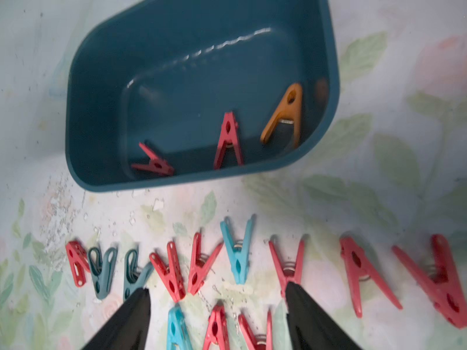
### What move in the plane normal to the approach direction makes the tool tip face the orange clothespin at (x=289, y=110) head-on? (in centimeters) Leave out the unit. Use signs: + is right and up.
+6.8, +6.2

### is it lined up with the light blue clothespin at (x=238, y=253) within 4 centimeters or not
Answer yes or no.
No

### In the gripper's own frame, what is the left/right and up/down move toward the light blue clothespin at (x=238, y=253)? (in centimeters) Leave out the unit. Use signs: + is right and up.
+2.3, -5.1

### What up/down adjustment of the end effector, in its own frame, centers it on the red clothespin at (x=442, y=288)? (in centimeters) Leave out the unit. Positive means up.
-3.7

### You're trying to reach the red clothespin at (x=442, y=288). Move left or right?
right

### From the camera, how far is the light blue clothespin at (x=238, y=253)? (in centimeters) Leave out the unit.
18.5

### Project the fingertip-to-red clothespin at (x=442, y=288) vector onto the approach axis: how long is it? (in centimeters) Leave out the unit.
3.1

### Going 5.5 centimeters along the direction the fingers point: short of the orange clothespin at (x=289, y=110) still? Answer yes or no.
Yes

